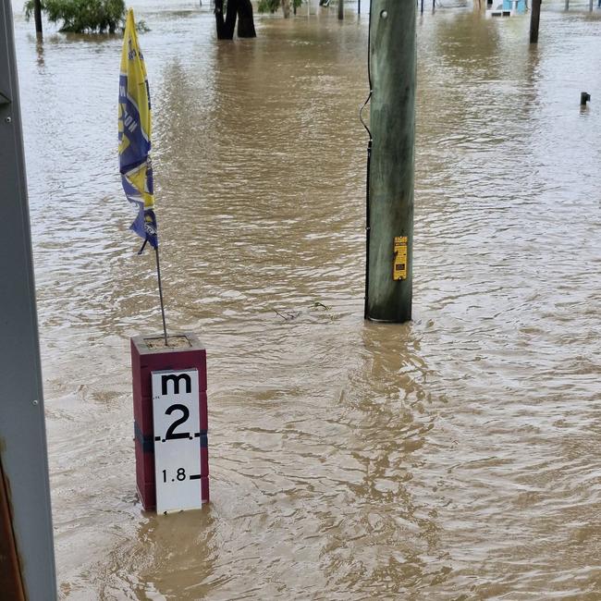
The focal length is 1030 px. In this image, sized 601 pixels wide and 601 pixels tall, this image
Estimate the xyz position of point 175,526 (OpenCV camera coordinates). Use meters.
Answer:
(-0.57, 1.03, 4.70)

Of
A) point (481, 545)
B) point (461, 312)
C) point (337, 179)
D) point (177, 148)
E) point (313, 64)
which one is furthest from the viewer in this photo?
point (313, 64)

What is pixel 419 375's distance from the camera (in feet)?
21.5

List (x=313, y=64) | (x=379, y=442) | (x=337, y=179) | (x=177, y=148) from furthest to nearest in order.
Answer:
1. (x=313, y=64)
2. (x=177, y=148)
3. (x=337, y=179)
4. (x=379, y=442)

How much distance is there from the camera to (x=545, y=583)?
4.29 metres

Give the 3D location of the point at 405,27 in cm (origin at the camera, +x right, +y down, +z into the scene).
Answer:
(69, -180, 682)

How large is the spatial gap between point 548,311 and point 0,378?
5306 millimetres

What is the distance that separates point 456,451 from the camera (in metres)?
5.48

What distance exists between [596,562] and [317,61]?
74.1ft

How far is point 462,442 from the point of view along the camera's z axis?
560cm

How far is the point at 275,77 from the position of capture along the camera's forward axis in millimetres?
22578

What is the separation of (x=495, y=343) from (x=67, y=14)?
31440 millimetres

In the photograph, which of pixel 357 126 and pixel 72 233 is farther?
pixel 357 126

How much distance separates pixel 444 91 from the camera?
64.0 ft

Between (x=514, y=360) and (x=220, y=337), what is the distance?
6.60ft

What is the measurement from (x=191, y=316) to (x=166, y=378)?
3.13 metres

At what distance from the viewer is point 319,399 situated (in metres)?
6.18

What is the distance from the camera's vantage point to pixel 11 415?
3.19m

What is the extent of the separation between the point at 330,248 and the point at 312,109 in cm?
872

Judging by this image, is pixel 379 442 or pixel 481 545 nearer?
pixel 481 545

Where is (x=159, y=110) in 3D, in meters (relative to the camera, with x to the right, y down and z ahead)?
(-2.45, -3.30, 17.97)

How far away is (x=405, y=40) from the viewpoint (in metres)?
6.84

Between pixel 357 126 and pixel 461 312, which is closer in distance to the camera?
pixel 461 312
